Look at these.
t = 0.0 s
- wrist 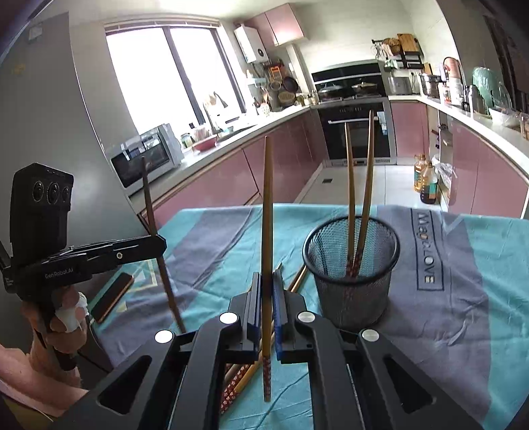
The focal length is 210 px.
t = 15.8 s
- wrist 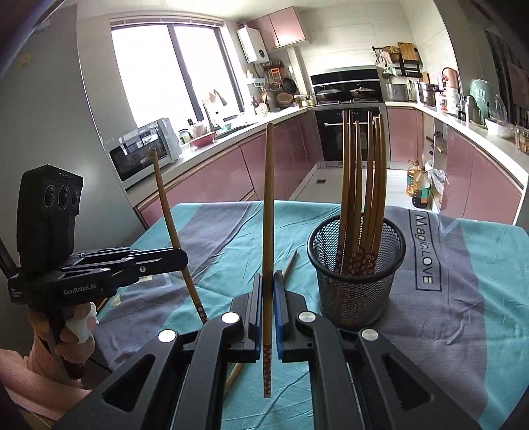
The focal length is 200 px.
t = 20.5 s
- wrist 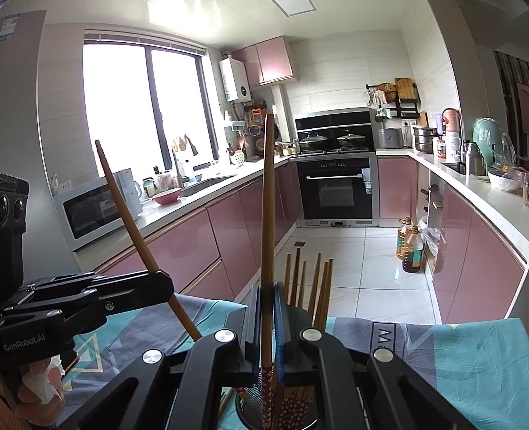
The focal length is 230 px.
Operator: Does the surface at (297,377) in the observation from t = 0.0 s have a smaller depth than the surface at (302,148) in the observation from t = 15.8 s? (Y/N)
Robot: Y.
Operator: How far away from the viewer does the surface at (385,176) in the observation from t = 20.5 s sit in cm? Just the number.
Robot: 198.6
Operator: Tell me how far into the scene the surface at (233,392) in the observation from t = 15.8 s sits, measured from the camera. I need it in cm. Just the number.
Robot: 15.8
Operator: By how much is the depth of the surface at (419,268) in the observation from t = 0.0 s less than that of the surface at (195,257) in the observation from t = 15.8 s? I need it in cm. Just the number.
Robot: 15.6
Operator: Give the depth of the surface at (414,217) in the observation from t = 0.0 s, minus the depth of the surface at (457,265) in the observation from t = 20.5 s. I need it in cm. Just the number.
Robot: -46.1
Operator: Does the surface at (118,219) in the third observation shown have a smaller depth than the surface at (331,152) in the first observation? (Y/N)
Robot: Y.
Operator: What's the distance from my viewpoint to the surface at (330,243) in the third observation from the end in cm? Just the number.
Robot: 20.7
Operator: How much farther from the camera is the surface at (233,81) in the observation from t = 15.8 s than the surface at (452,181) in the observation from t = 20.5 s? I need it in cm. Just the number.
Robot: 113.9
